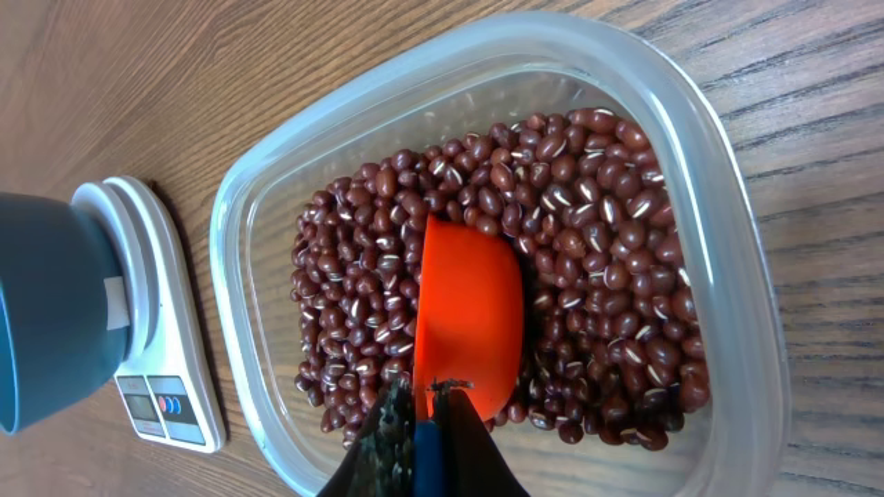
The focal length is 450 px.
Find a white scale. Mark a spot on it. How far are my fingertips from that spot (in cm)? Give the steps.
Where the fingertips would meet: pixel (437, 411), depth ≈ 9.5 cm
White scale: pixel (163, 380), depth ≈ 34.0 cm
Ahead = object depth - fingertip depth = 34.0 - 9.5 = 24.5 cm
Right of the fingertips ≈ -20.9 cm
Down from the fingertips ≈ 6.8 cm
Straight-line distance = sqrt(ahead^2 + right^2 + down^2) = sqrt(24.5^2 + (-20.9)^2 + 6.8^2) = 32.9 cm
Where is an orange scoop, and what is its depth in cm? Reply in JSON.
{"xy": [467, 340], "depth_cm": 11.5}
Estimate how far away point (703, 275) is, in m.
0.070
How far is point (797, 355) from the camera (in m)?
0.121
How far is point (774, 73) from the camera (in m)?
0.116
